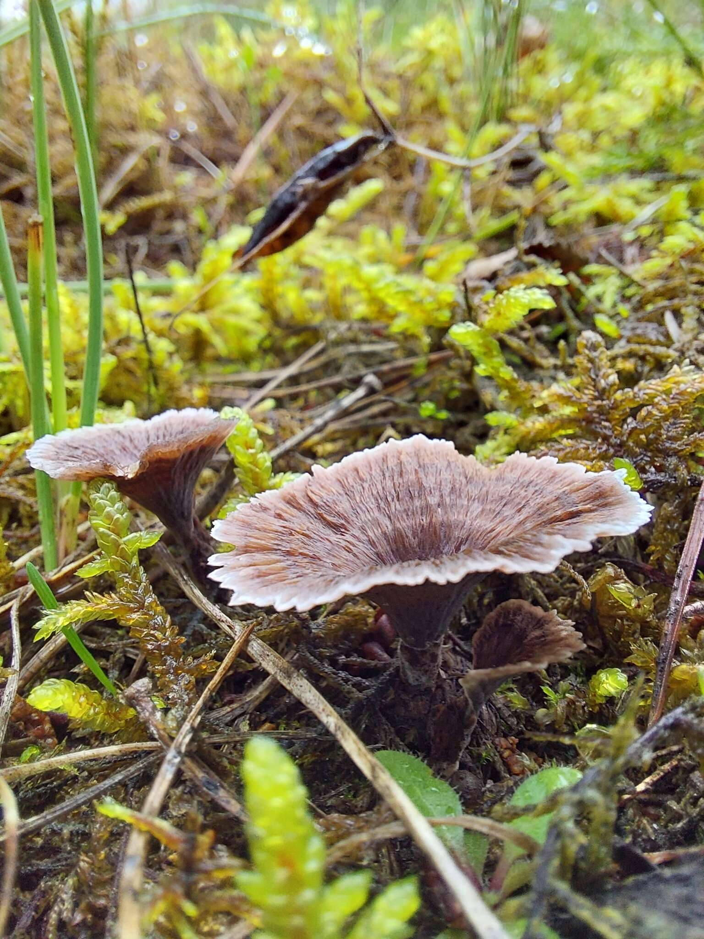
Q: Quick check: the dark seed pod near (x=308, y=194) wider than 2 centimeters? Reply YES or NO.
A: NO.
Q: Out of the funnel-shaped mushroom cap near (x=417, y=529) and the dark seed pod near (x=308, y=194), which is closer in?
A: Looks like the funnel-shaped mushroom cap.
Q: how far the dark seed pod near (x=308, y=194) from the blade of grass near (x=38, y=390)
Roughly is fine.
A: Estimated: 5 centimeters.
